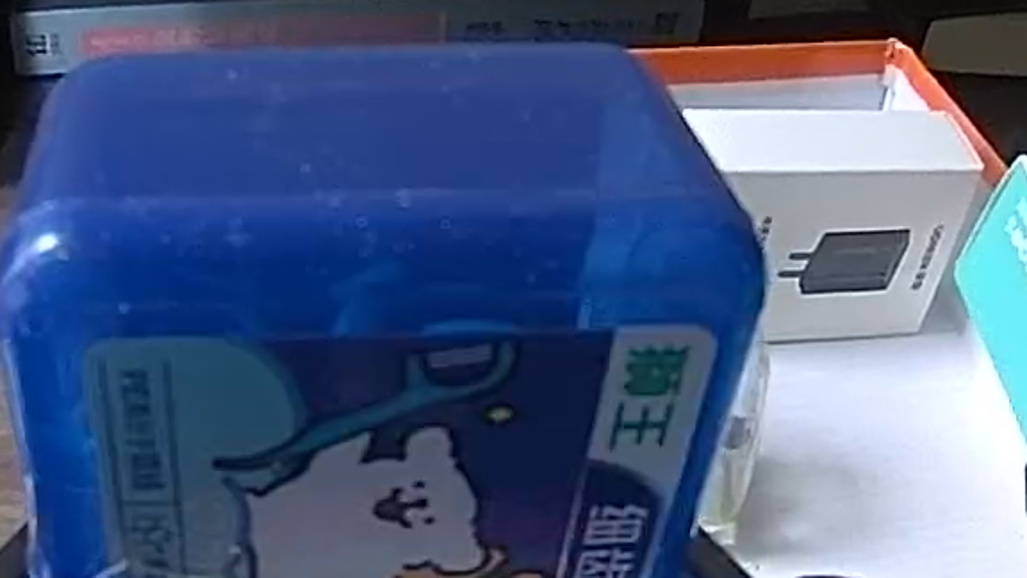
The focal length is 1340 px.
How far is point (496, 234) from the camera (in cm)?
9.1
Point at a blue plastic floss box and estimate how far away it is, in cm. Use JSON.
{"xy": [371, 350], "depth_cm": 9.3}
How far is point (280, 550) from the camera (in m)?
0.104
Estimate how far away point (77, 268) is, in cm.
8.9
